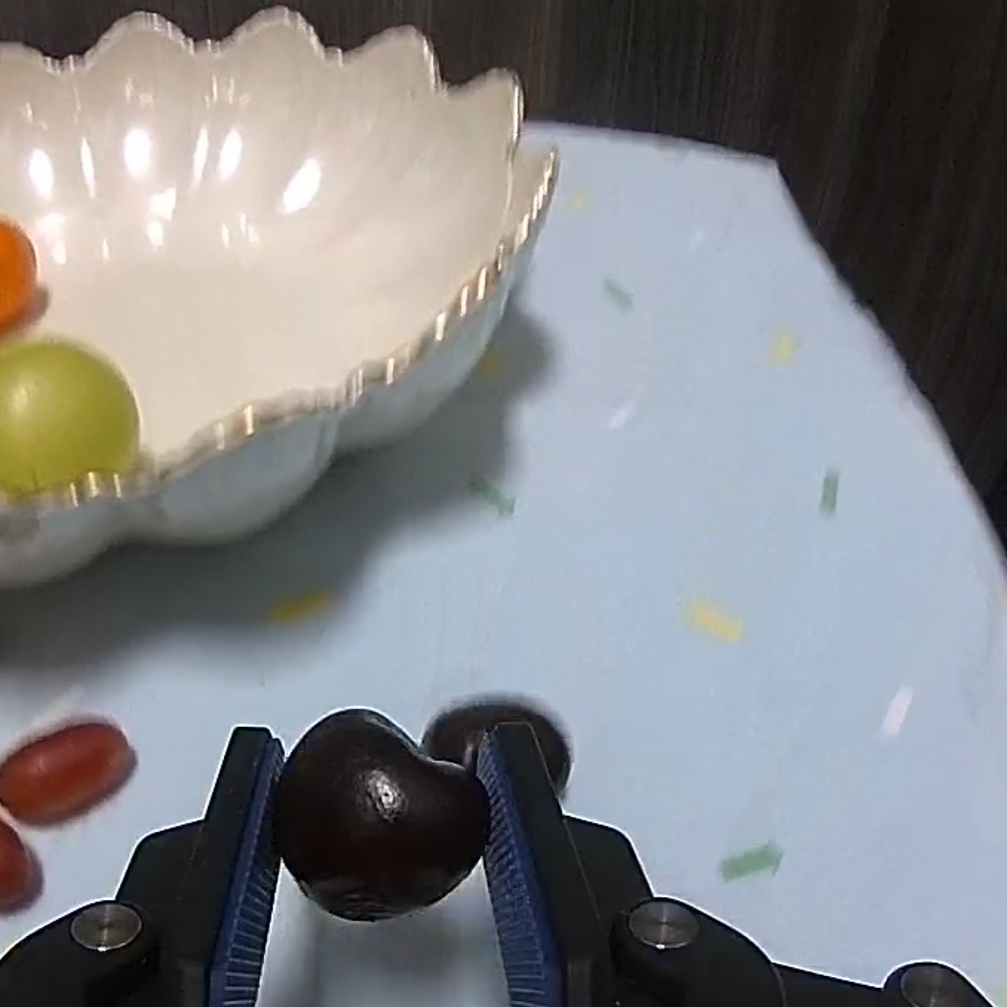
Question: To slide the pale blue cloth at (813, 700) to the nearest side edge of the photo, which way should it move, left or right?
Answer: Right

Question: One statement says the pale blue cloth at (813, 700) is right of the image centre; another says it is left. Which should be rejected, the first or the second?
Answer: The second

